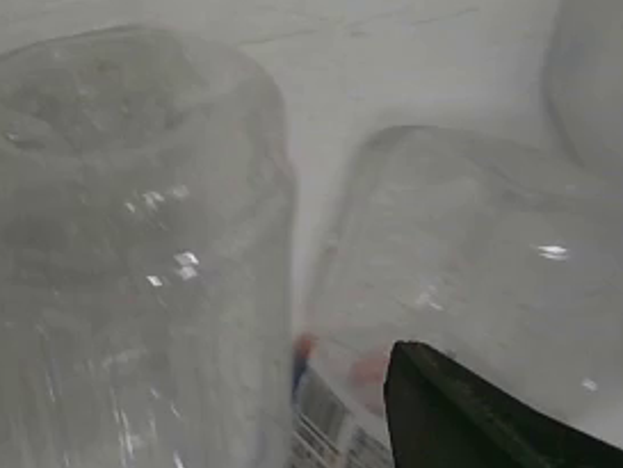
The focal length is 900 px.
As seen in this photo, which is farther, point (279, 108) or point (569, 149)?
point (569, 149)

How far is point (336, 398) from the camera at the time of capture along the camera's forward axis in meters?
0.253

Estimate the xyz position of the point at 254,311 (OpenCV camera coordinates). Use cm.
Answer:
(-1.1, 1.5, 17.0)

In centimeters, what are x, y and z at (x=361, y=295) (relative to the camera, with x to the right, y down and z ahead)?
(1.4, 1.8, 27.1)

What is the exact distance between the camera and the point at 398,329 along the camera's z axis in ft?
0.830

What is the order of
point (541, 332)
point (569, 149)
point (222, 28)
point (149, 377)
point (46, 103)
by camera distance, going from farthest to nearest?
point (569, 149) > point (541, 332) > point (222, 28) > point (149, 377) > point (46, 103)

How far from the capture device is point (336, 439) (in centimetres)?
25.2

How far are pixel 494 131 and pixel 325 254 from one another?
6.7 centimetres

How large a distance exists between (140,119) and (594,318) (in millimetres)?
149

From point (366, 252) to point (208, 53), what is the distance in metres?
0.091

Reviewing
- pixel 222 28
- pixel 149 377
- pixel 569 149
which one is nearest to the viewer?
pixel 149 377

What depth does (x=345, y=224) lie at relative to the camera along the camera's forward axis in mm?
260

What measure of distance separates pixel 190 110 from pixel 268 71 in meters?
0.075

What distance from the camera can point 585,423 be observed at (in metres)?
0.419

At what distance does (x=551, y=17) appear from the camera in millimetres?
276

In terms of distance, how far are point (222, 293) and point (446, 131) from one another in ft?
0.403

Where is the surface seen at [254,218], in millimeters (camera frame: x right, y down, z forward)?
(-10, -3, 157)

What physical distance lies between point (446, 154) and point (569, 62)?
52 mm

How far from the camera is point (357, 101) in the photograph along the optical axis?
9.50 inches

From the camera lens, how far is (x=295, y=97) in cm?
22.6

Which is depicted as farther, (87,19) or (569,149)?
(569,149)

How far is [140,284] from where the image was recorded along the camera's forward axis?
155 millimetres

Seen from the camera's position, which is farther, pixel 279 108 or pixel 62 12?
pixel 279 108
